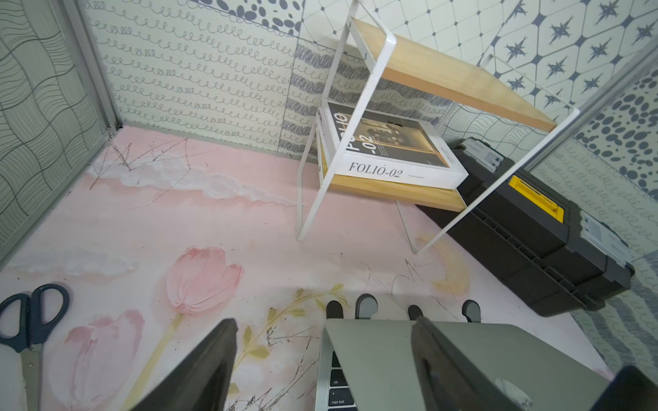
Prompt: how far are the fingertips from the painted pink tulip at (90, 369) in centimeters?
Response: About 36.2 cm.

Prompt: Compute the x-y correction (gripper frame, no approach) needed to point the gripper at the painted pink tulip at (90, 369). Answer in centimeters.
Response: Left by 28.1 cm / down by 20.6 cm.

